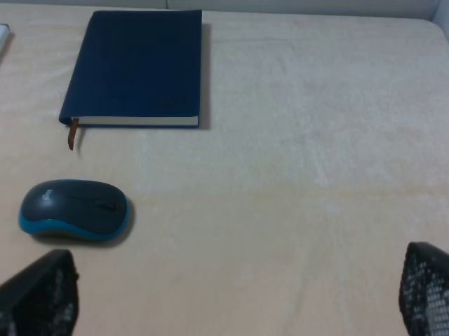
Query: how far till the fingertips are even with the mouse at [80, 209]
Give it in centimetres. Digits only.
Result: 23.7
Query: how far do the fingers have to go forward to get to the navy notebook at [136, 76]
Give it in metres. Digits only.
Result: 0.424
